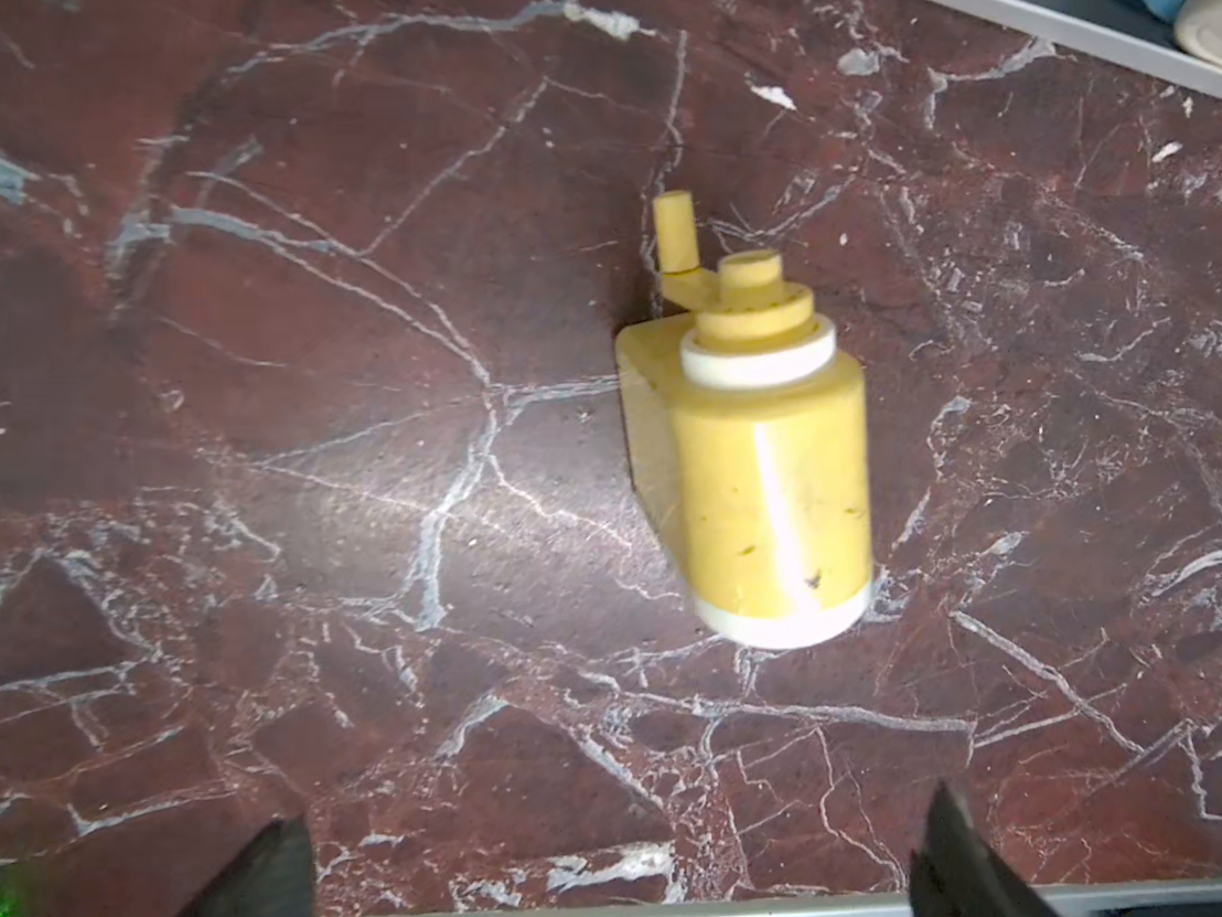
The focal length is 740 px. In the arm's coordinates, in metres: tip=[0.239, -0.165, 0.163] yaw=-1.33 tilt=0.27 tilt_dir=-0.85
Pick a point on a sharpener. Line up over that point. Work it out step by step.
Sharpener: pixel (769, 468)
Spot straight below the gripper: (495, 433)
Offset right in the image ≈ 0.052 m
Offset up in the image ≈ 0.018 m (as if seen from straight overhead; perspective puts the point's pixel below the landing spot)
Image right, in the arm's axes = (cos(yaw), sin(yaw)) = (cos(-1.33), sin(-1.33)) = (0.238, -0.971)
Image up, in the arm's axes = (-sin(yaw), cos(yaw)) = (0.971, 0.238)
Move = offset right × image right + offset up × image up = 0.052 × (0.238, -0.971) + 0.018 × (0.971, 0.238) = (0.030, -0.046) m
Target = tip + move = (0.239, -0.165) + (0.030, -0.046) = (0.269, -0.211) m
Length of the move = √(0.030² + (-0.046)²) = 0.055 m
Lined up before the move (within 0.02 m)? 0.055 ≥ 0.02, so no
